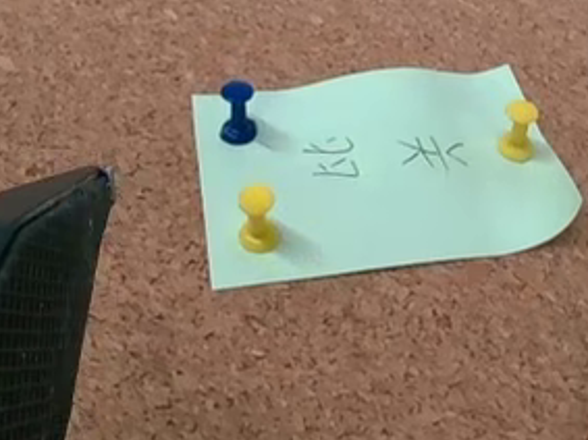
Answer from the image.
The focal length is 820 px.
(1) Counting pixel rows from the top of the image, which of the yellow-headed pushpin at (520,111) or the yellow pushpin at (258,235) has the lower row index?
A. the yellow-headed pushpin
B. the yellow pushpin
Solution: A
(2) To help someone find the blue pushpin at (239,131), should I tell them to look left of the yellow-headed pushpin at (520,111) in the image?
A. no
B. yes
Solution: B
(3) Which word wrongly describes where the yellow-headed pushpin at (520,111) is relative to the green note, left or right?
A. right
B. left
Solution: B
(4) Reading the scene right to left like a line of text, which comes first, the green note or the blue pushpin at (239,131)?
A. the green note
B. the blue pushpin
Solution: A
